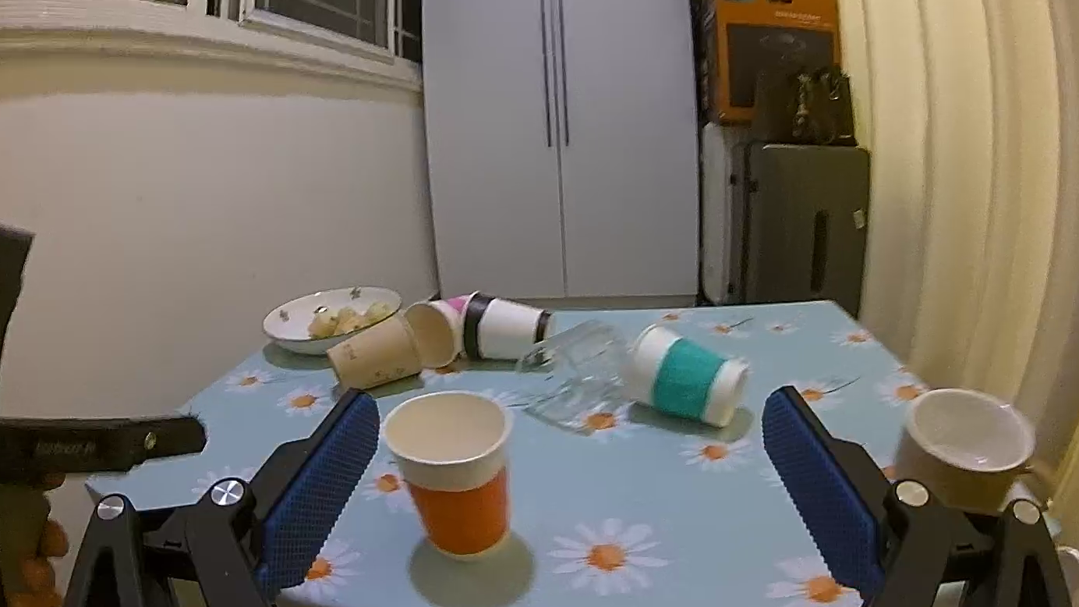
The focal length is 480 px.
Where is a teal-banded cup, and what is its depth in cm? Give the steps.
Position in the image: (670, 372)
Edges: (668, 414), (697, 344)
Size in the image = √((697 − 668)² + (414 − 344)²) = 76 px
True size ≈ 6.4 cm
Distance = focal length × true size / size in the image = 480 × 6.4 / 76 = 40.4 cm
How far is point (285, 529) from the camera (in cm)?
6.3
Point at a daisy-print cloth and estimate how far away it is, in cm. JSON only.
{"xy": [657, 580], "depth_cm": 22.8}
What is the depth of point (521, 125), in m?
1.692
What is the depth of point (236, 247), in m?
0.806
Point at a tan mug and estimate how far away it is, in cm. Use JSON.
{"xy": [960, 439], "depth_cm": 23.3}
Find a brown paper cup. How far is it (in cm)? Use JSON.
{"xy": [380, 355], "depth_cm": 44.9}
